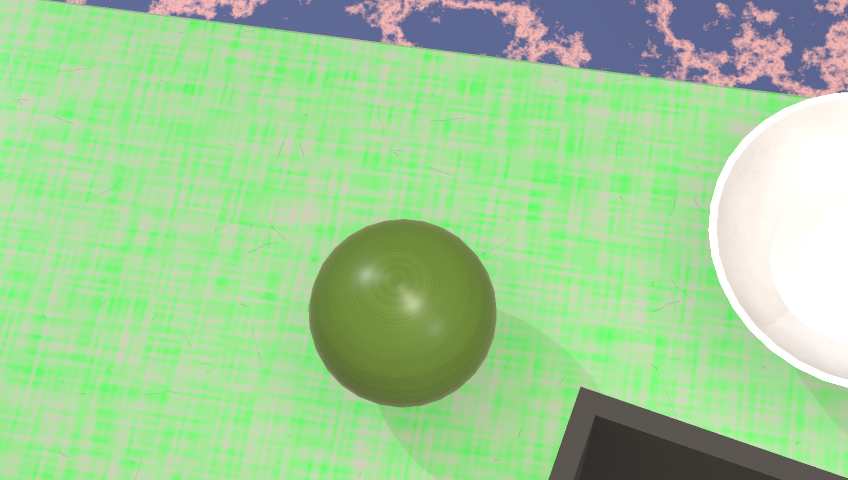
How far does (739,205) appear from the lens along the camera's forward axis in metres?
0.56

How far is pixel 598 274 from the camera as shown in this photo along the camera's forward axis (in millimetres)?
579

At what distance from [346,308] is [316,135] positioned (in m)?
0.12

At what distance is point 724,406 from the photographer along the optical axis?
555 mm

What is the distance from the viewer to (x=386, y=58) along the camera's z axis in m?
0.62

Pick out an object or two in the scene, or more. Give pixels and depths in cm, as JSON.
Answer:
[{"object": "ball", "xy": [402, 313], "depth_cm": 50.2}]

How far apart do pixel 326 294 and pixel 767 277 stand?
0.18m

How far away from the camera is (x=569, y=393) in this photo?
56.0 cm

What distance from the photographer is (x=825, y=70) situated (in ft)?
4.41

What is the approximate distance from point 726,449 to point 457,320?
0.15m

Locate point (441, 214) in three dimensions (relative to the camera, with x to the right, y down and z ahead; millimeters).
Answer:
(7, -11, 592)

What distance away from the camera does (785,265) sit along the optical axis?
57.2cm

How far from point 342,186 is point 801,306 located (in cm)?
19.8

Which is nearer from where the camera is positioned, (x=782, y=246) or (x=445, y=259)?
(x=445, y=259)

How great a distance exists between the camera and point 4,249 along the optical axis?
59.7 cm

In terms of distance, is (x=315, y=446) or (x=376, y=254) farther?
(x=315, y=446)

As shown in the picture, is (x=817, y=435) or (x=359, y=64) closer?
(x=817, y=435)

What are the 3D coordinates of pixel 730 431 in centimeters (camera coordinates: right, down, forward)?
(12.2, 7.6, 55.1)
